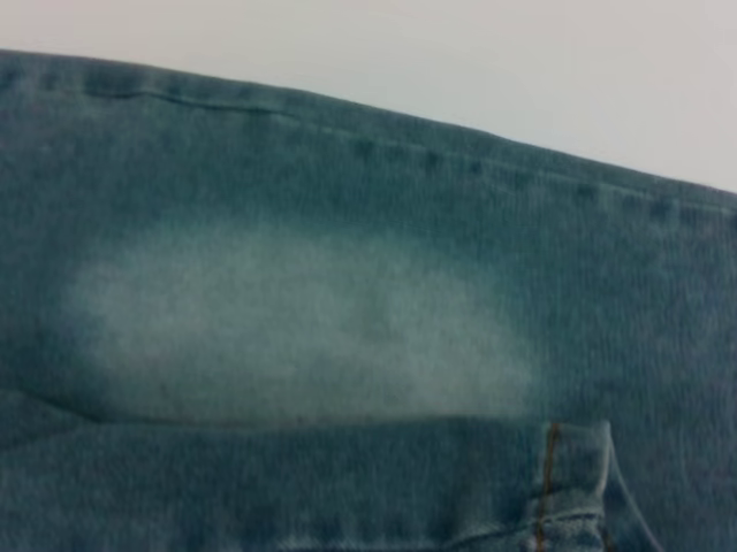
1. At what distance from the camera does the spot at pixel (656,101) appear? [cm]
30.1
2. distance camera the spot at pixel (100,378)
[cm]
25.5
3. How distant is the spot at pixel (562,175) from the spot at pixel (100,378)? [cm]
19.7
